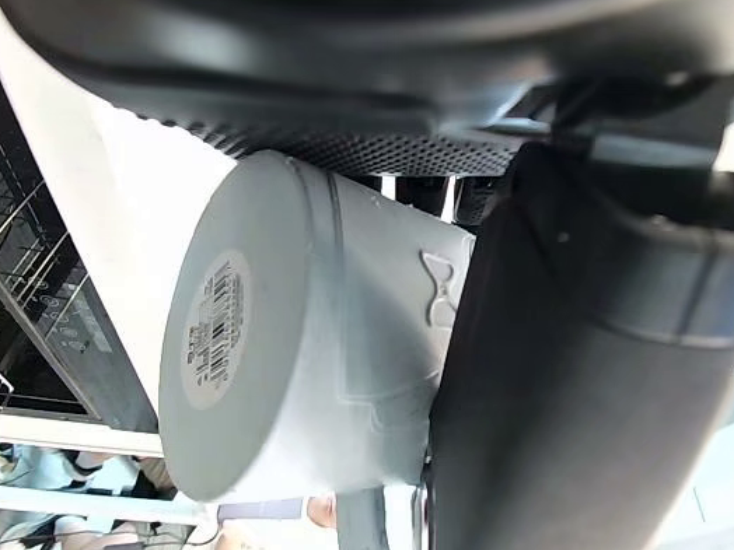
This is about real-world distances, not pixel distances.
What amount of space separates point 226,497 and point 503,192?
0.065m

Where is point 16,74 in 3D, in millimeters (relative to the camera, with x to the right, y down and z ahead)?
(-161, -92, 201)

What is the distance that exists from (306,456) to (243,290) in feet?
0.106

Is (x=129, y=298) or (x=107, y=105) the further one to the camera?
(x=129, y=298)

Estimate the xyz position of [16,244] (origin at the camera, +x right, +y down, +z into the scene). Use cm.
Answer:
(-28.1, -2.4, 34.9)

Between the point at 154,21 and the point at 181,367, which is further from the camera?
the point at 181,367

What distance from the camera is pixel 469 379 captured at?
0.062 m

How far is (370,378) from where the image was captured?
2.68 inches

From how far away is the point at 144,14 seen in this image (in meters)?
0.049

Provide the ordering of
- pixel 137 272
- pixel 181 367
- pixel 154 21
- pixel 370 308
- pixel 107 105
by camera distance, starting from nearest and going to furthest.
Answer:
pixel 154 21 < pixel 370 308 < pixel 181 367 < pixel 107 105 < pixel 137 272

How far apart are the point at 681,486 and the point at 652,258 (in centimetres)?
3.5

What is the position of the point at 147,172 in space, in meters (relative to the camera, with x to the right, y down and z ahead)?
(-0.125, -0.059, 0.249)

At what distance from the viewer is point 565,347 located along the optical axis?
0.051 meters

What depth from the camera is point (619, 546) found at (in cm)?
5.8

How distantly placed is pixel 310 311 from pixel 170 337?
0.052 m

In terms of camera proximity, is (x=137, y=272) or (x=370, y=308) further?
(x=137, y=272)

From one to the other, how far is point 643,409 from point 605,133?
0.113ft

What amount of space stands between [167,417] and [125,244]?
0.240 meters

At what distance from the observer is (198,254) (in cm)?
9.9

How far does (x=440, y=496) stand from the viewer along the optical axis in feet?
0.221

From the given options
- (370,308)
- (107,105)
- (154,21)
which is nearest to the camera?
(154,21)

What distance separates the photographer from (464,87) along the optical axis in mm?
50

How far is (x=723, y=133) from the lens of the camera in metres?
0.046
